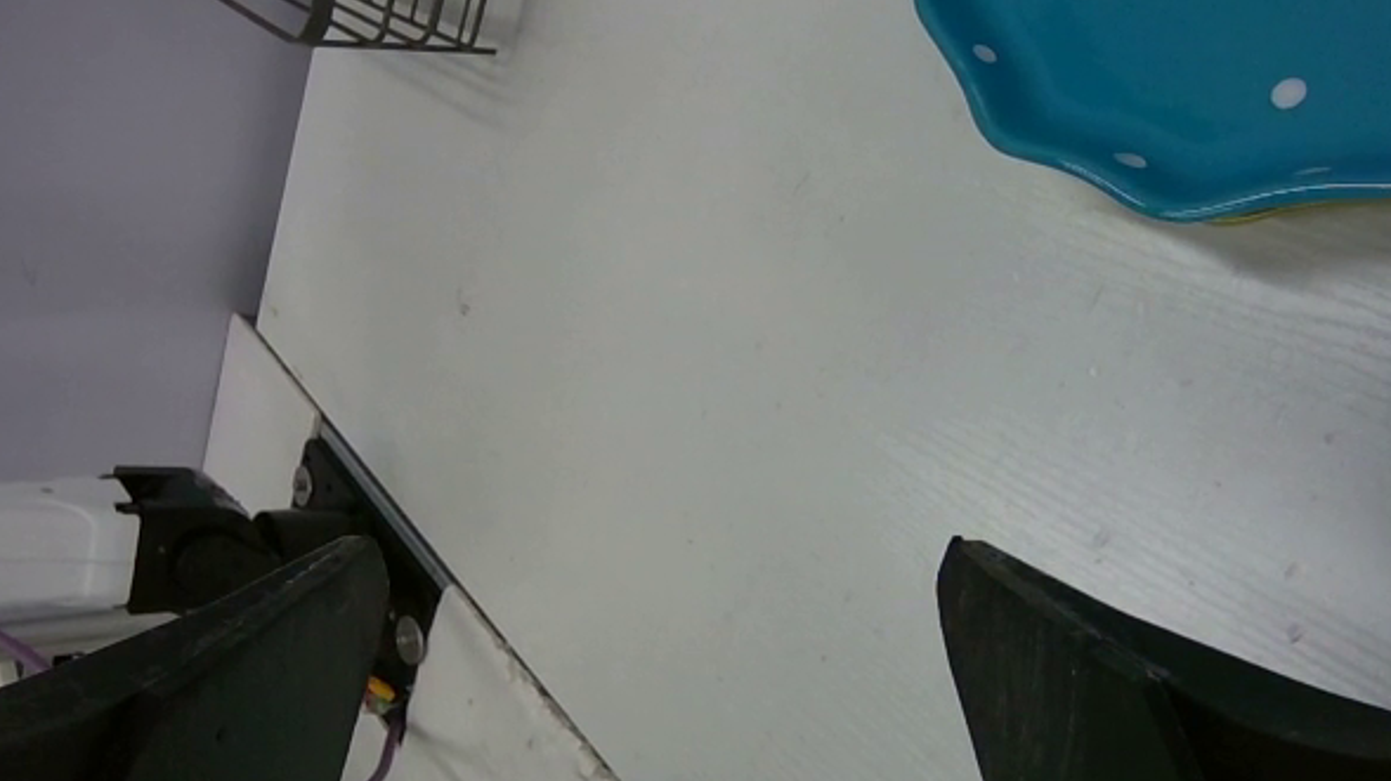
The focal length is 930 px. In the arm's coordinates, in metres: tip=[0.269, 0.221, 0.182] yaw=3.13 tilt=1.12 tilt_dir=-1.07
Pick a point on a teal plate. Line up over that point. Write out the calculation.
Teal plate: at (1179, 34)
Where the gripper would land: (1099, 514)
Offset right in the picture ≈ 0.036 m
Offset up in the picture ≈ 0.121 m
Picture right, in the arm's axes = (cos(yaw), sin(yaw)) = (cos(3.13), sin(3.13)) = (-1.000, 0.012)
Picture up, in the arm's axes = (-sin(yaw), cos(yaw)) = (-0.012, -1.000)
Move = offset right * picture right + offset up * picture up = 0.036 * (-1.000, 0.012) + 0.121 * (-0.012, -1.000) = (-0.037, -0.121) m
New position = tip + move = (0.269, 0.221) + (-0.037, -0.121) = (0.232, 0.100) m
Distance to move = sqrt((-0.037)^2 + (-0.121)^2) = 0.127 m
Lined up before moving (within 0.02 m)? 0.127 >= 0.02, so no
